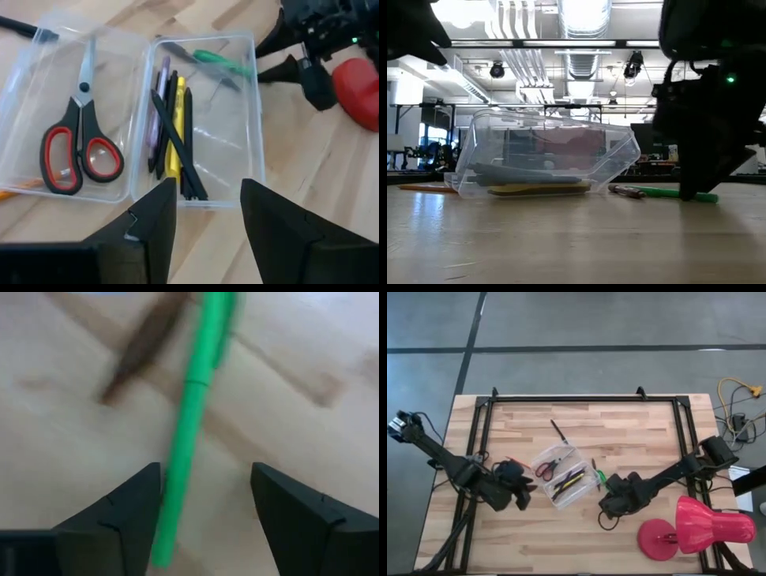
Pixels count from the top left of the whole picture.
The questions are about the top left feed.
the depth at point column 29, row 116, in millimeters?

approx. 262 mm

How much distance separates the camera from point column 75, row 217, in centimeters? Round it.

approx. 24 cm

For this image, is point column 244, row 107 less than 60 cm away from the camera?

yes

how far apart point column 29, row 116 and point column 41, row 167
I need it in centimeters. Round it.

approx. 7 cm

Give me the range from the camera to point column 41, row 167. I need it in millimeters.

approx. 233 mm

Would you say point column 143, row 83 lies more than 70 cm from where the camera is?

no

